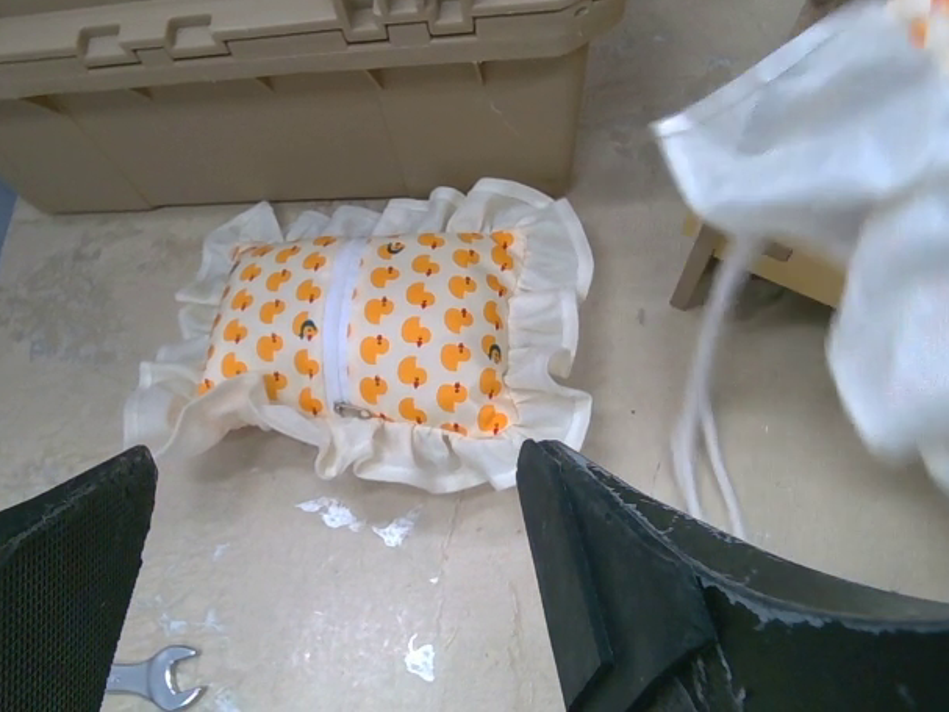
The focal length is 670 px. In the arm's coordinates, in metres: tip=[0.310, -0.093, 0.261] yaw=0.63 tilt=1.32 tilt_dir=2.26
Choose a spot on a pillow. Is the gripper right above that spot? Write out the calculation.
Pillow: pixel (380, 324)
Going straight down, the gripper lands at: (466, 590)
Offset right in the picture ≈ -0.033 m
Offset up in the picture ≈ 0.130 m
Picture right, in the arm's axes = (cos(yaw), sin(yaw)) = (cos(0.63), sin(0.63)) = (0.808, 0.589)
Picture up, in the arm's axes = (-sin(yaw), cos(yaw)) = (-0.589, 0.808)
Move = offset right × picture right + offset up × picture up = -0.033 × (0.808, 0.589) + 0.130 × (-0.589, 0.808) = (-0.103, 0.086) m
Goal = tip + move = (0.310, -0.093) + (-0.103, 0.086) = (0.207, -0.007) m
Distance to move = √((-0.103)² + 0.086²) = 0.134 m
Lined up (within 0.02 m)? 0.134 ≥ 0.02, so no
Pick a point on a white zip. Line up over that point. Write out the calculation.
White zip: pixel (343, 282)
Going straight down, the gripper lands at: (466, 590)
Offset right in the picture ≈ -0.054 m
Offset up in the picture ≈ 0.160 m
Picture right, in the arm's axes = (cos(yaw), sin(yaw)) = (cos(0.63), sin(0.63)) = (0.808, 0.589)
Picture up, in the arm's axes = (-sin(yaw), cos(yaw)) = (-0.589, 0.808)
Move = offset right × picture right + offset up × picture up = -0.054 × (0.808, 0.589) + 0.160 × (-0.589, 0.808) = (-0.138, 0.097) m
Goal = tip + move = (0.310, -0.093) + (-0.138, 0.097) = (0.172, 0.004) m
Distance to move = √((-0.138)² + 0.097²) = 0.169 m
Lined up already (within 0.02 m)? 0.169 ≥ 0.02, so no
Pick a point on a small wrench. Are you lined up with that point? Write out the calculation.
Small wrench: pixel (146, 679)
Going straight down, the gripper lands at: (466, 590)
Offset right in the picture ≈ -0.182 m
Offset up in the picture ≈ -0.044 m
Picture right, in the arm's axes = (cos(yaw), sin(yaw)) = (cos(0.63), sin(0.63)) = (0.808, 0.589)
Picture up, in the arm's axes = (-sin(yaw), cos(yaw)) = (-0.589, 0.808)
Move = offset right × picture right + offset up × picture up = -0.182 × (0.808, 0.589) + (-0.044) × (-0.589, 0.808) = (-0.121, -0.143) m
Goal = tip + move = (0.310, -0.093) + (-0.121, -0.143) = (0.189, -0.236) m
Distance to move = √((-0.121)² + (-0.143)²) = 0.187 m
Lined up (within 0.02 m)? 0.187 ≥ 0.02, so no
